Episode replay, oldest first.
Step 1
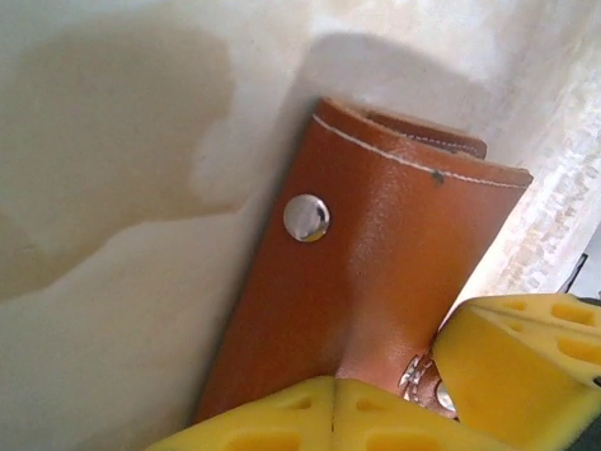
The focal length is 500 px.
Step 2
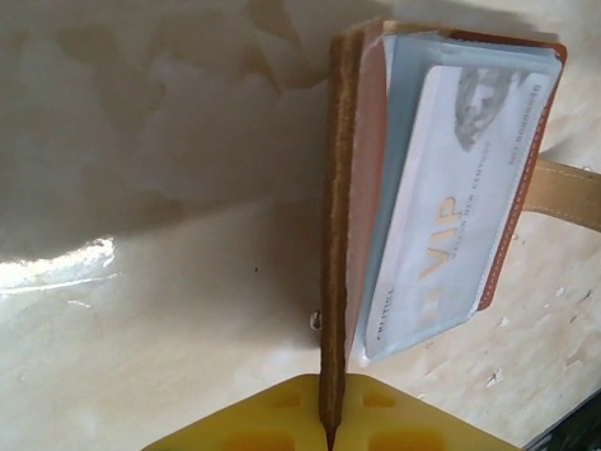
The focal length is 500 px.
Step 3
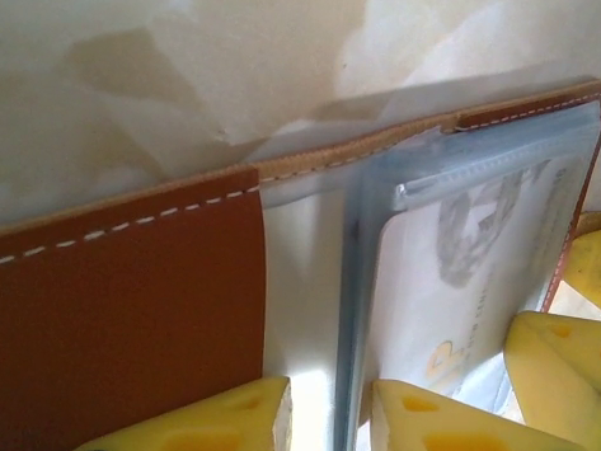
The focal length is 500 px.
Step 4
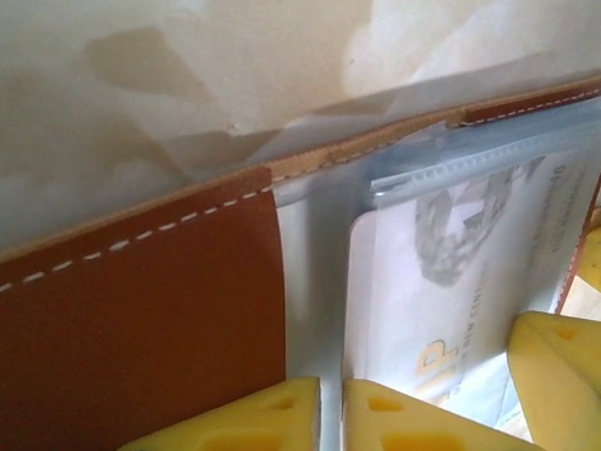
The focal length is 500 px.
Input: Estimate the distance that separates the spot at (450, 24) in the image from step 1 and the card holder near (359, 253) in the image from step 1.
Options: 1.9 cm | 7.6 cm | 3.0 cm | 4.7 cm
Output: 4.7 cm
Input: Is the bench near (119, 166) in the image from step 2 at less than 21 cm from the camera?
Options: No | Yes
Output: Yes
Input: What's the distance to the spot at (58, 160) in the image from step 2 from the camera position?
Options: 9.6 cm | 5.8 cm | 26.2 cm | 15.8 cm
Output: 9.6 cm
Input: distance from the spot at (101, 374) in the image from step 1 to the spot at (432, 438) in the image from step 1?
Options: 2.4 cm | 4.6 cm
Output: 4.6 cm
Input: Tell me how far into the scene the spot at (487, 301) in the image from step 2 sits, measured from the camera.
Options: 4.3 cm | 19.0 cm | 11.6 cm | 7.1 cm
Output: 19.0 cm
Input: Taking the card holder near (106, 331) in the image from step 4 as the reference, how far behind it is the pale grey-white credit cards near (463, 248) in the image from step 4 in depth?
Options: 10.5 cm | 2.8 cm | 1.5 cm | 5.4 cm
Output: 2.8 cm
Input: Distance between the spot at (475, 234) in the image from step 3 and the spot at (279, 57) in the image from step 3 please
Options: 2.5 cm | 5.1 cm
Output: 5.1 cm
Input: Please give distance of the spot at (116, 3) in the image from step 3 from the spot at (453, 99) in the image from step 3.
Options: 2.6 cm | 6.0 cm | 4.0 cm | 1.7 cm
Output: 6.0 cm
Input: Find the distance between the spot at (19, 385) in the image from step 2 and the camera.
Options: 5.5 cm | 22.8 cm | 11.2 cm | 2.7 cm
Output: 11.2 cm
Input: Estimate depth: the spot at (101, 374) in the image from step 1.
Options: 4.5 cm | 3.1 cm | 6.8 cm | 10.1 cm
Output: 6.8 cm
